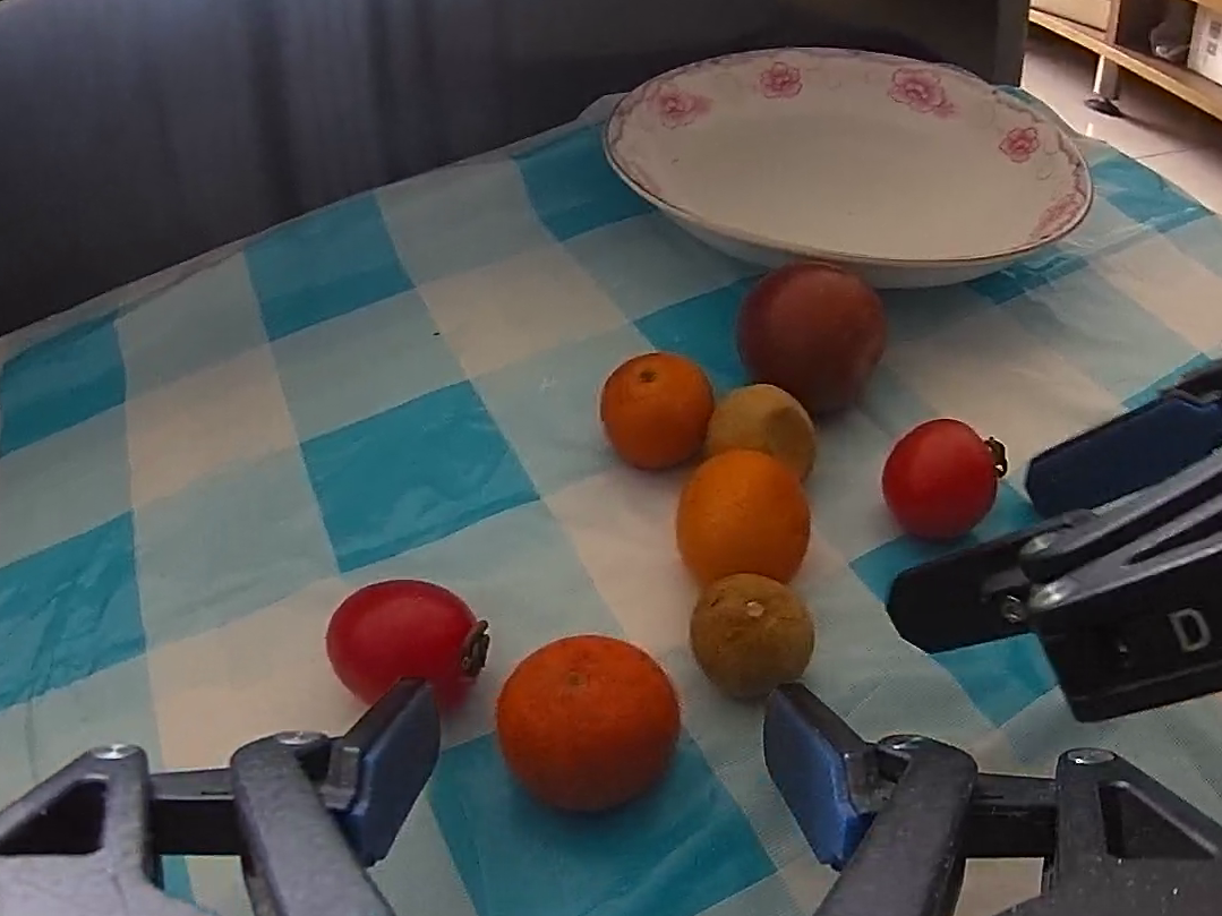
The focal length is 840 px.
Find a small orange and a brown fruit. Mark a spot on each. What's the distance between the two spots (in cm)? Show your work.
Small orange: pixel (660, 396), depth ≈ 21.3 cm
Brown fruit: pixel (811, 325), depth ≈ 21.4 cm
Gap in the image plane ≈ 4.5 cm
Depth gap = 21.4 - 21.3 = 0.1 cm
Straight-line distance = √(gap in the image plane² + depth gap²) = √(4.5² + 0.1²) = 4.5 cm
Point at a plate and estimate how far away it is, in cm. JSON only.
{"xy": [906, 171], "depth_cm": 30.9}
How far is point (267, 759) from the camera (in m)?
0.09
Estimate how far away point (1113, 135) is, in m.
1.03
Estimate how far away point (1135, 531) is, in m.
0.10
